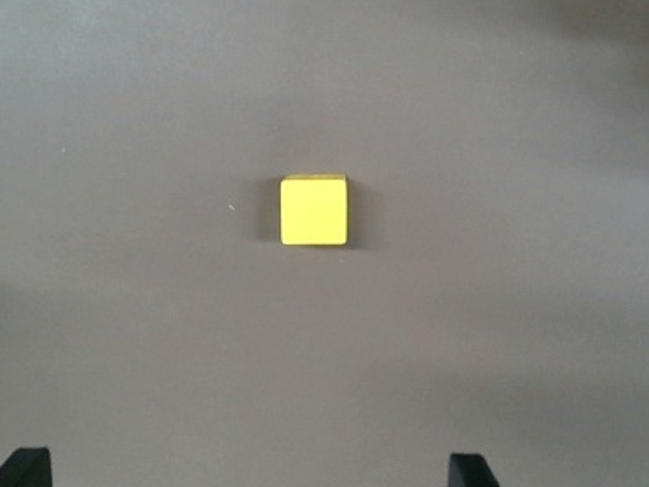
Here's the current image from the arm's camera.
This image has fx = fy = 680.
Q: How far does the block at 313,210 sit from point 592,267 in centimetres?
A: 24.0 cm
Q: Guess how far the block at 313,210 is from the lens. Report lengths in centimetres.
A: 51.3 cm
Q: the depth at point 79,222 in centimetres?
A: 56.8 cm
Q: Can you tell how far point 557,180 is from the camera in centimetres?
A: 55.3 cm
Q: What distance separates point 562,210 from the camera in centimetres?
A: 55.7 cm
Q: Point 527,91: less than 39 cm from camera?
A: No
